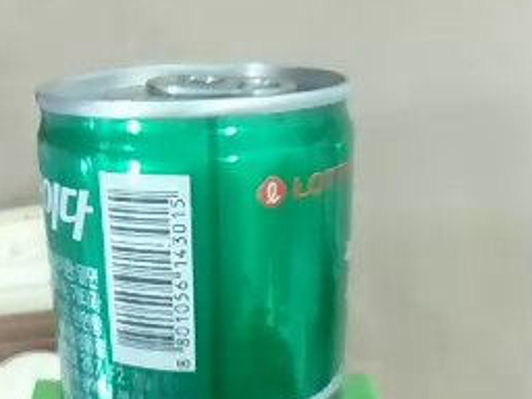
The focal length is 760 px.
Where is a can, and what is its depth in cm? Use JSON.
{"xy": [198, 181], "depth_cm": 10.2}
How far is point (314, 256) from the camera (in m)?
0.110
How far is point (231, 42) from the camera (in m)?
0.409
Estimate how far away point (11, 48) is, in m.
0.427
